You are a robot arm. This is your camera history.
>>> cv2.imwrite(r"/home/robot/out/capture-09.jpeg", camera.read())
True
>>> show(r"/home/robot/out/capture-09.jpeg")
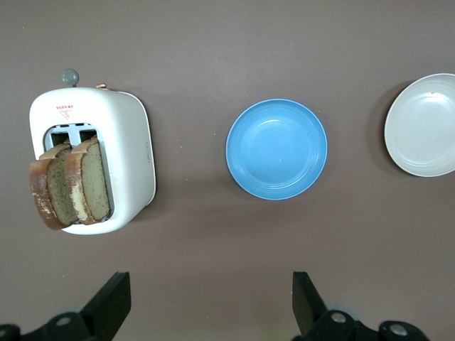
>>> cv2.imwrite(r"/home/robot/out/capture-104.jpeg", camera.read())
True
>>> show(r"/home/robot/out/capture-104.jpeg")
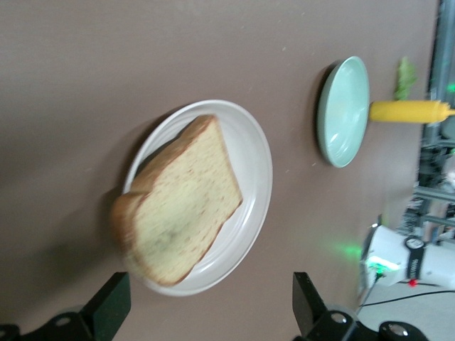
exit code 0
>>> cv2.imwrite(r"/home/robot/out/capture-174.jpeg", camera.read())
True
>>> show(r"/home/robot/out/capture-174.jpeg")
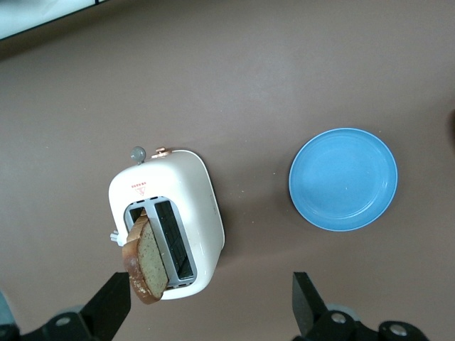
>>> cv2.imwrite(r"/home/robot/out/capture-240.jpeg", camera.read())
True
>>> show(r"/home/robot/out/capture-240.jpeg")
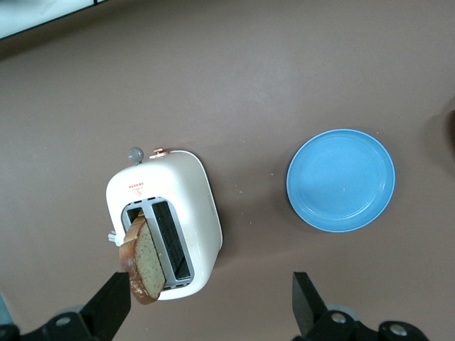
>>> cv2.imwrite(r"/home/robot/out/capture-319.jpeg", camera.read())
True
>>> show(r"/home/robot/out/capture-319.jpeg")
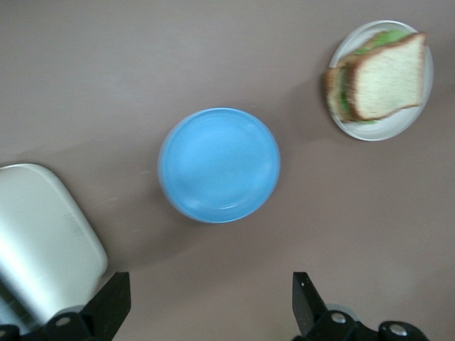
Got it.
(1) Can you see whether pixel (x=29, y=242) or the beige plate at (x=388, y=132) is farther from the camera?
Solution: The beige plate at (x=388, y=132)
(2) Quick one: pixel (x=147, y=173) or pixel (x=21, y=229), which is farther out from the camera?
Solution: Pixel (x=147, y=173)
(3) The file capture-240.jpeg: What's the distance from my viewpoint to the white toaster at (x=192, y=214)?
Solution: 41.9 centimeters
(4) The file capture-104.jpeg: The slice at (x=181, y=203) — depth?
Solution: 24.1 centimeters
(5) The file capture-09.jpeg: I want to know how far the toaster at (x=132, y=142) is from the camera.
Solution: 44.5 centimeters
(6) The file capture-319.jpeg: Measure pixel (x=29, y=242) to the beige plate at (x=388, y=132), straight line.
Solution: 58.8 centimeters
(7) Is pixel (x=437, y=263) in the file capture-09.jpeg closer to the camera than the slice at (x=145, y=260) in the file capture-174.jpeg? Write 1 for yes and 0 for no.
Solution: 0
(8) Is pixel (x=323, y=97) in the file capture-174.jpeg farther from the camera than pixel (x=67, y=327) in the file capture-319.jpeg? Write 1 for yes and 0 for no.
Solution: 1
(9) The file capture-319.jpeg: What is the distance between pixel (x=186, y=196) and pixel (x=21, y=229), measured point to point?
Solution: 23.5 centimeters
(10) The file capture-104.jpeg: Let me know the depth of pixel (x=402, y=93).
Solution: 86.9 centimeters
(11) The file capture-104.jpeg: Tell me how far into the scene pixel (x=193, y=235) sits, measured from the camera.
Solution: 25.7 centimeters
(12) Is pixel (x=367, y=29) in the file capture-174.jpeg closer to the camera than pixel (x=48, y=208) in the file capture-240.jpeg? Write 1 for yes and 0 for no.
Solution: 1
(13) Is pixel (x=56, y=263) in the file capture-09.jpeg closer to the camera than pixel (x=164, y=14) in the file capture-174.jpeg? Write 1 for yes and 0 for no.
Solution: 0
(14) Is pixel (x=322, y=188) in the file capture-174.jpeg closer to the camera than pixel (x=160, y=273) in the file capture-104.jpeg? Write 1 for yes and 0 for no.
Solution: 0
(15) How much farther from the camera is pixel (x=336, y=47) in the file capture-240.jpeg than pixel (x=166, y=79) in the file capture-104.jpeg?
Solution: 23.9 centimeters
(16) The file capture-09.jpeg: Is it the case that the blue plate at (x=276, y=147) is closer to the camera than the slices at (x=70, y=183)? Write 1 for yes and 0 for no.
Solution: 0
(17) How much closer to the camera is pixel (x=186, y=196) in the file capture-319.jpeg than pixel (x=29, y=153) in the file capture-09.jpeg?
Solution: 8.1 centimeters
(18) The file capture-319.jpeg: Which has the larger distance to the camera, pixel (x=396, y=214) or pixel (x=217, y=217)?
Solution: Pixel (x=396, y=214)
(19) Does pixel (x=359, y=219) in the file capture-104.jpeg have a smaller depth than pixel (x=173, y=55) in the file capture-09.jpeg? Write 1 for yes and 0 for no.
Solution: 0
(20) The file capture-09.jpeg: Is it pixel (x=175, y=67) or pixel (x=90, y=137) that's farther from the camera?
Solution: Pixel (x=175, y=67)
